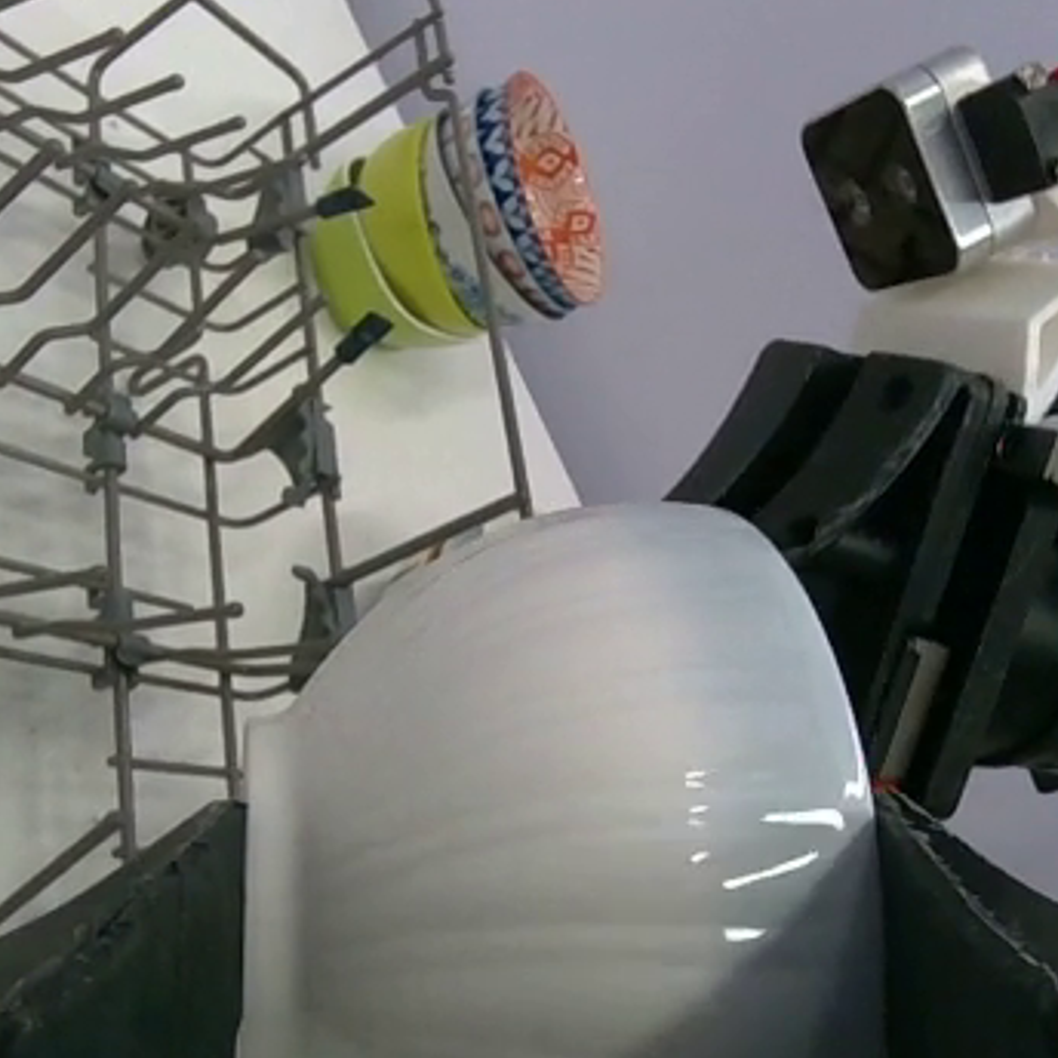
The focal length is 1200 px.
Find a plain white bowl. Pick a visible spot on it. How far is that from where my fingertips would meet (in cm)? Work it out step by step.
Where the fingertips would meet: at (565, 805), depth ≈ 14.8 cm
Plain white bowl: at (567, 1010), depth ≈ 11.6 cm
Ahead = object depth − fingertip depth = 11.6 − 14.8 = -3.2 cm
Right of the fingertips ≈ 0.2 cm
Down from the fingertips ≈ 1.5 cm
Distance = √(ahead² + right² + down²) = √((-3.2)² + 0.2² + 1.5²) = 3.5 cm
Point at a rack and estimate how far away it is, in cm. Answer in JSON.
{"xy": [1, 398], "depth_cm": 39.4}
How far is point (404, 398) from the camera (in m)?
0.653
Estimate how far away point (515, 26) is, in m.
0.812
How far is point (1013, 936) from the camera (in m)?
0.094
